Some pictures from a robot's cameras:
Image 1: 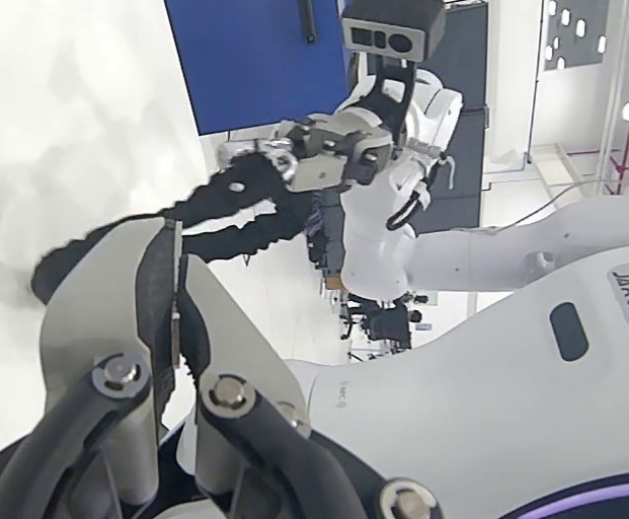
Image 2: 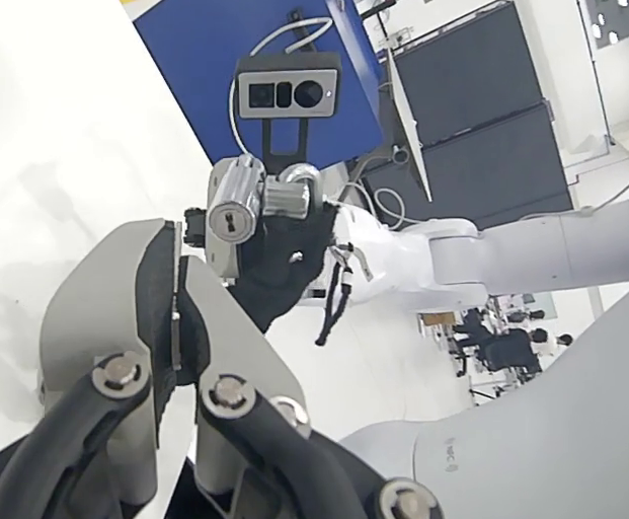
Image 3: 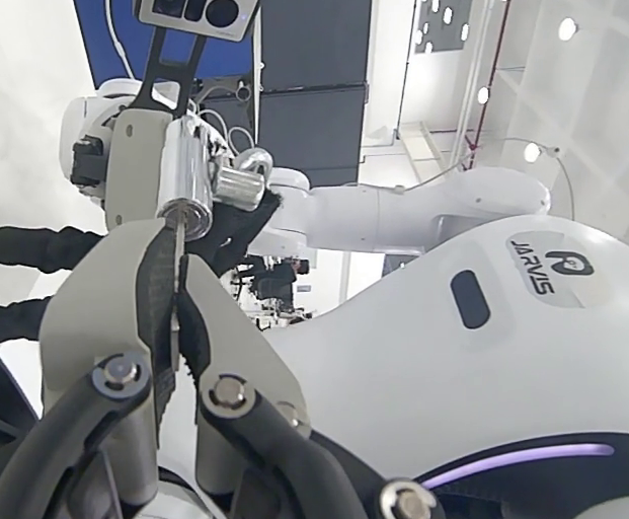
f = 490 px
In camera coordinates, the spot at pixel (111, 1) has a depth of 0.74 metres.
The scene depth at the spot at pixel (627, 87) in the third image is 5.04 metres.
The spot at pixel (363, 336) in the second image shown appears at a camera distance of 3.68 metres.
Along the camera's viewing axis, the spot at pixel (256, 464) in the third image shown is 0.08 metres out.
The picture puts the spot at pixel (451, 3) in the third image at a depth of 6.56 metres.
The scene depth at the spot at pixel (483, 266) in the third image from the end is 0.65 metres.
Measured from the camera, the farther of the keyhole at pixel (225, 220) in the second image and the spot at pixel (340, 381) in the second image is the spot at pixel (340, 381) in the second image.
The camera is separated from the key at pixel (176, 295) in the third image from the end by 0.12 metres.
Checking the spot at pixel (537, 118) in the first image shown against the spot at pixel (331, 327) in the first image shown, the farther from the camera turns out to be the spot at pixel (537, 118) in the first image shown.
